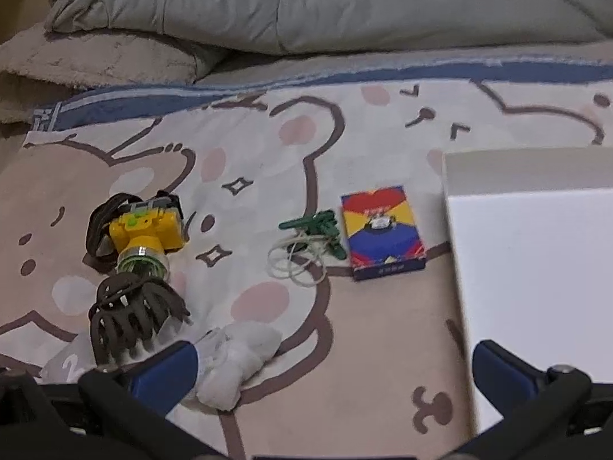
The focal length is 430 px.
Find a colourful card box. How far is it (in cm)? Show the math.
Pixel: (380, 238)
Endpoints: (345, 239), (416, 226)
Apparent span = √((416 - 345)² + (239 - 226)²) = 72 px
True span ≈ 6.1 cm
Distance from the camera = focal length · true span / apparent span = 430 · 6.1 / 72 = 36.4 cm
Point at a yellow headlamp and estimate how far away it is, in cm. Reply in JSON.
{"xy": [147, 230], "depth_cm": 37.2}
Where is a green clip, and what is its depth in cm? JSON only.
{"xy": [323, 225], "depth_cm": 37.1}
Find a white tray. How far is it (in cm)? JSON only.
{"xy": [587, 253], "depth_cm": 32.1}
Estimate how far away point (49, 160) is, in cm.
51.4
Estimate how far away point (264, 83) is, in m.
0.611
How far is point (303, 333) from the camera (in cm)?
31.6
